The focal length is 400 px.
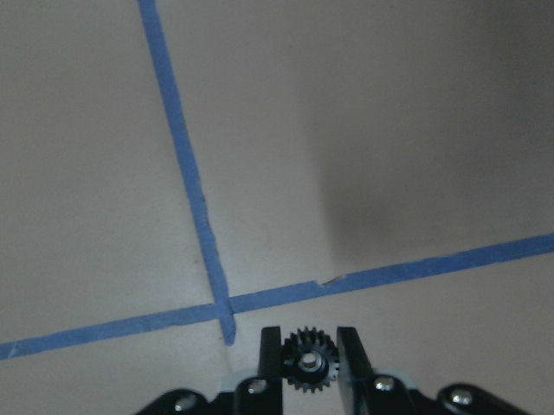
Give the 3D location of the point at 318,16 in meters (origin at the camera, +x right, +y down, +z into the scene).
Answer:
(0.020, -0.099, 0.208)

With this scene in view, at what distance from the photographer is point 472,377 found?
218 millimetres

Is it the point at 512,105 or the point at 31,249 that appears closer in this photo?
the point at 512,105

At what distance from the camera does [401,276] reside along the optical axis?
0.711 feet

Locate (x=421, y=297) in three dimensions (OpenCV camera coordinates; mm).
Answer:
(77, 49, 217)

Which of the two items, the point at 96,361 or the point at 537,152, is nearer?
the point at 537,152

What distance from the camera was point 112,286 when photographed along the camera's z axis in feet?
0.776

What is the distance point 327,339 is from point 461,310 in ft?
0.352

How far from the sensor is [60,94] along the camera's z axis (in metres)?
0.228

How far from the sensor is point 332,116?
212mm

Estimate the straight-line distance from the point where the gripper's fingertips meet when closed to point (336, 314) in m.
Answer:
0.066

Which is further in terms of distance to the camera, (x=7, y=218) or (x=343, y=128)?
(x=7, y=218)

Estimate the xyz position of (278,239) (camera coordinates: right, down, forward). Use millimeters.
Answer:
(0, 18, 222)

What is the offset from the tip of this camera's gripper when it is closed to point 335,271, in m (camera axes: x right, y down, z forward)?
(0.019, -0.023, 0.060)

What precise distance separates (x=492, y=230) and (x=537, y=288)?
0.039 m

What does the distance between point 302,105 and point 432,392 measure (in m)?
0.152

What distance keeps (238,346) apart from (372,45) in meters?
0.180

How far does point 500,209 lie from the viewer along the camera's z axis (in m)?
0.208

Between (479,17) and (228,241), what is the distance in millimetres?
173

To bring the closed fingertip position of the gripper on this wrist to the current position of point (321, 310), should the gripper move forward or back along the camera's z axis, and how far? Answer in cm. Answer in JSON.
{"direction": "forward", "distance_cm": 6.3}

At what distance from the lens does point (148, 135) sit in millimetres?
225

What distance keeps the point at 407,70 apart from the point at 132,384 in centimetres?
23.7

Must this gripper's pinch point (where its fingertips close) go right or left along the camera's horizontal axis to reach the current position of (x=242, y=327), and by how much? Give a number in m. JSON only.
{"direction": "left", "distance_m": 0.032}

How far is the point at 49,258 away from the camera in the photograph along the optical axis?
23.9 cm

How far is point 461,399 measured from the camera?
10.3 centimetres
